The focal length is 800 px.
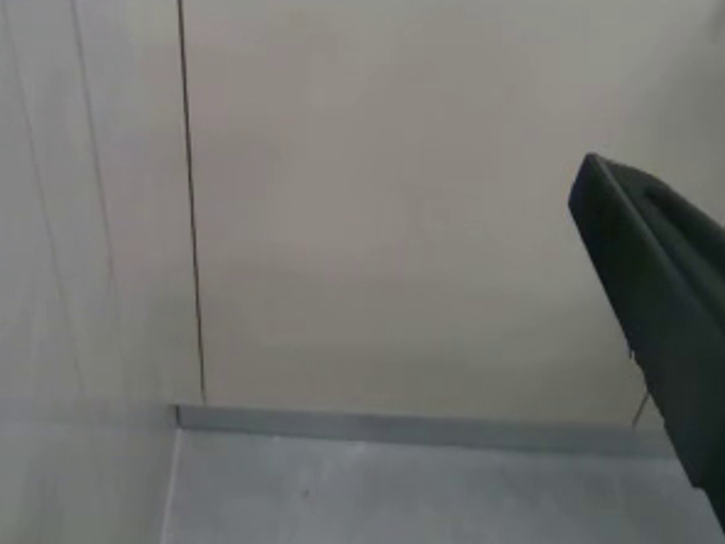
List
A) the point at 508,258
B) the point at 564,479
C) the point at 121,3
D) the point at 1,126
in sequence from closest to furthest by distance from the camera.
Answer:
the point at 1,126 < the point at 121,3 < the point at 508,258 < the point at 564,479

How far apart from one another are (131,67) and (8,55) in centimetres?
21.0

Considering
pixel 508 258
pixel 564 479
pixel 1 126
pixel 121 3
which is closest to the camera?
pixel 1 126

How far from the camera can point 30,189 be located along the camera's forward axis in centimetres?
29.6

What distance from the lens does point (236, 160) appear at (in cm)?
53.8

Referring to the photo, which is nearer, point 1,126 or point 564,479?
point 1,126

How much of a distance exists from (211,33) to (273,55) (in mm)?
41

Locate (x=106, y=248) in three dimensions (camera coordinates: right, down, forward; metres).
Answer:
(-0.144, -0.013, 0.431)

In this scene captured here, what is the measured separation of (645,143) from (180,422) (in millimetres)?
502

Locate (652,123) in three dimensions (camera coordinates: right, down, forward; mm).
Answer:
(188, -100, 561)

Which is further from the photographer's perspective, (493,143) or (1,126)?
(493,143)

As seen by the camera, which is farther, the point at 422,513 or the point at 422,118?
the point at 422,513

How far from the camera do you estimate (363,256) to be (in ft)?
2.000

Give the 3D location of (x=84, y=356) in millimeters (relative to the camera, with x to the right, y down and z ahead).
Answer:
(-146, 45, 402)

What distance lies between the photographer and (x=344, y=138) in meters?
0.537

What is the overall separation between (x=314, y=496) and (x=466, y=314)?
0.259 metres

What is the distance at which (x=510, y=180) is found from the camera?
0.577 metres

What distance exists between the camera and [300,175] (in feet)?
1.813

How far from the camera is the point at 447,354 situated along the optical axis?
0.694m

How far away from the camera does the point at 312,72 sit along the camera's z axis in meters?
0.501

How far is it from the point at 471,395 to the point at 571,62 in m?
0.323

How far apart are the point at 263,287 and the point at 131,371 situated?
0.435 feet

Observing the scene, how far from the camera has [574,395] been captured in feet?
2.447
